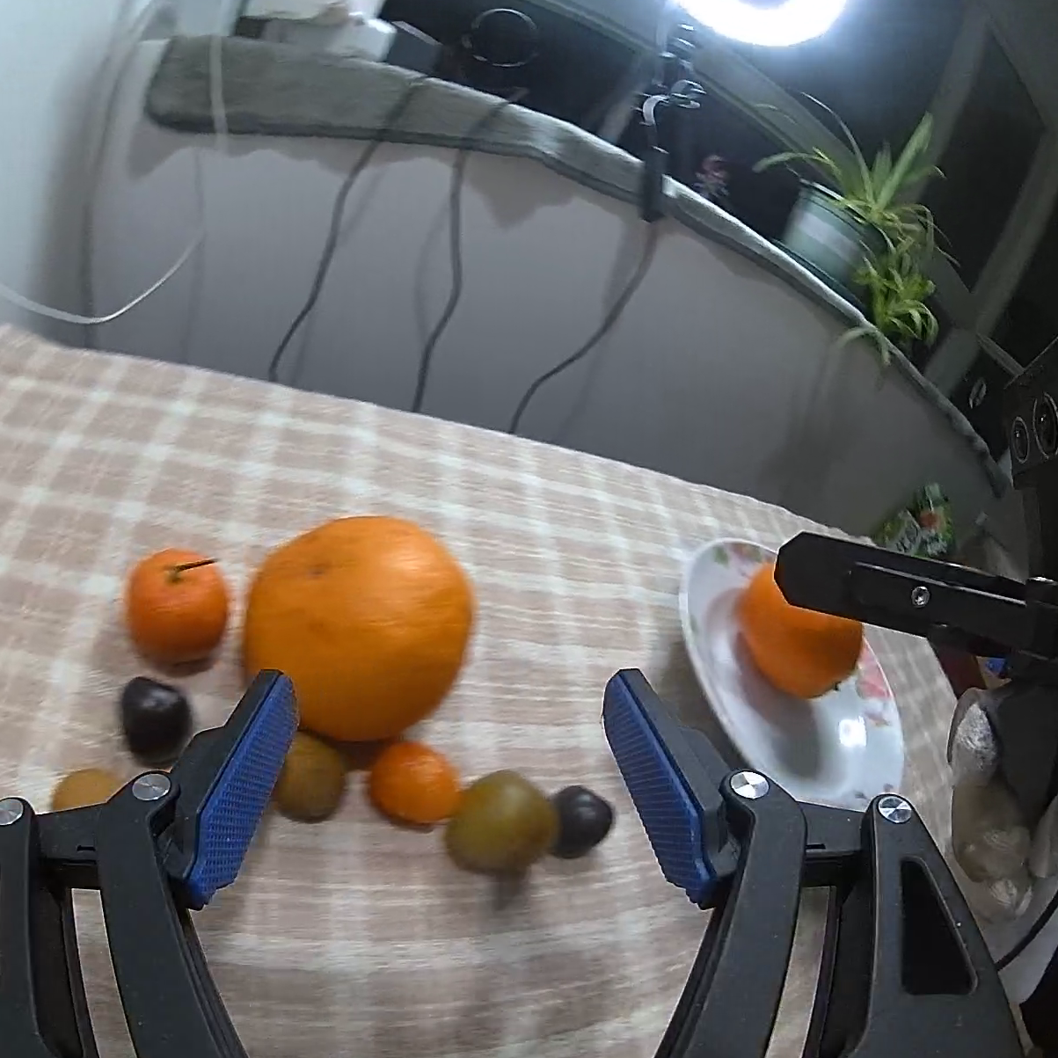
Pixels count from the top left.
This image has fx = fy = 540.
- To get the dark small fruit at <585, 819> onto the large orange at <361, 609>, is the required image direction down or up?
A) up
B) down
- A
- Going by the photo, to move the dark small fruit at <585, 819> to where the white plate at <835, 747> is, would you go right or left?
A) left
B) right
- B
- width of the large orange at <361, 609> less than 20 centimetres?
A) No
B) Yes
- B
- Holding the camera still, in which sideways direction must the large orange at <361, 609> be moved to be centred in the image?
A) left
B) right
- B
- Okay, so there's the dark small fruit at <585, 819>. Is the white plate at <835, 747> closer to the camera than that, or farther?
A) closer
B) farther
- B
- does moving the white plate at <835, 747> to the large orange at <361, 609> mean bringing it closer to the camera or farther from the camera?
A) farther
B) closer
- B
